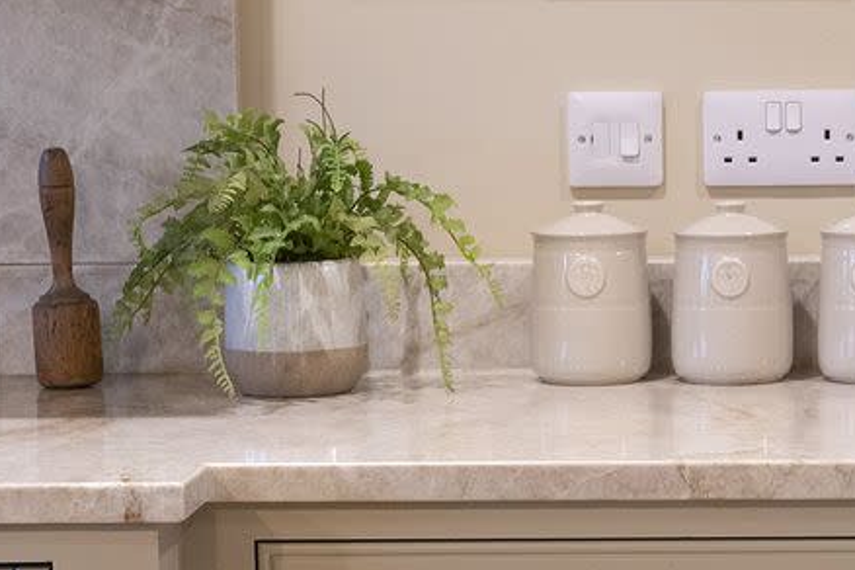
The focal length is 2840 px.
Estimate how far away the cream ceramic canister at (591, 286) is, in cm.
276.0
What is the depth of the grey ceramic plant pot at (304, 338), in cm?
268.8
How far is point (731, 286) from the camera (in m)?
2.748
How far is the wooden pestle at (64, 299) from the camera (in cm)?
278.5
